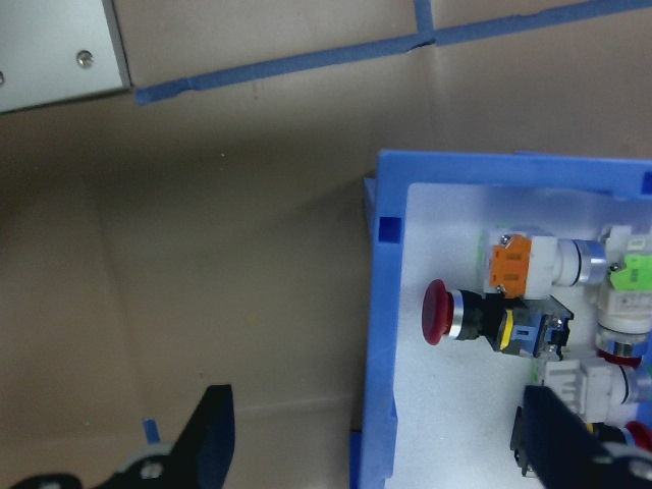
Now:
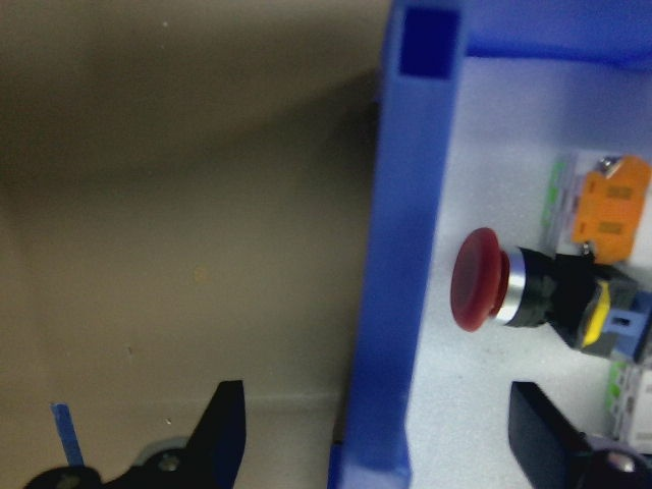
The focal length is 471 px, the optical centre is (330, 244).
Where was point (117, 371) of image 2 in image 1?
[191, 391]
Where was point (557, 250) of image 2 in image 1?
[483, 290]
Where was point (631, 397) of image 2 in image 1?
[542, 379]
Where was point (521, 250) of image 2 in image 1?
[461, 291]
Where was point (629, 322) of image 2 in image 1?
[528, 332]
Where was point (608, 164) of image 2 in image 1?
[506, 239]
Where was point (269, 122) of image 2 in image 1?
[293, 213]
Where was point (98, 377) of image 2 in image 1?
[177, 397]
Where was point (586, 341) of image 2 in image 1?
[502, 346]
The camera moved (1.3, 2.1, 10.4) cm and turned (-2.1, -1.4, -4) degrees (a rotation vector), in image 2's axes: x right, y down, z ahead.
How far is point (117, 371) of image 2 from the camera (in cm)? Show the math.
In image 1: (191, 391)
Lens distortion: small
Without the rotation = (191, 391) rotated by (2.1, 1.4, 4) degrees = (196, 362)
Parallax in x = 196 - 117 = 79 px
Pixels from centre = 196 - 330 = -134 px
Depth = (focal length × move right - pixels from centre × move ahead) / parallax = (471 × 1.3 - (-134) × 10.4) / 79 = (612.3 - (-1393.6)) / 79 = 2005.9 / 79 = 25.4 cm
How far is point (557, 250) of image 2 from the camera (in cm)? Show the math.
In image 1: (483, 290)
Lens distortion: small
Without the rotation = (483, 290) rotated by (2.1, 1.4, 4) degrees = (492, 284)
Parallax in x = 492 - 557 = -65 px
Pixels from centre = 492 - 330 = 162 px
Depth = (focal length × move right - pixels from centre × move ahead) / parallax = (471 × 1.3 - 162 × 10.4) / (-65) = (612.3 - 1684.8) / (-65) = -1072.5 / (-65) = 16.5 cm
